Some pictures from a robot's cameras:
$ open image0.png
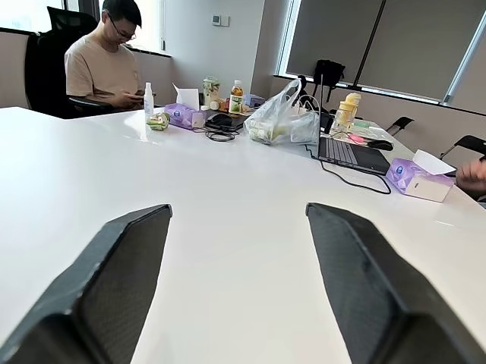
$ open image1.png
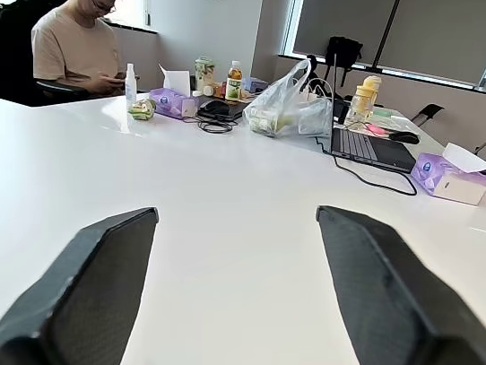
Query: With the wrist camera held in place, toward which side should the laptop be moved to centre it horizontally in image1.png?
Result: Left
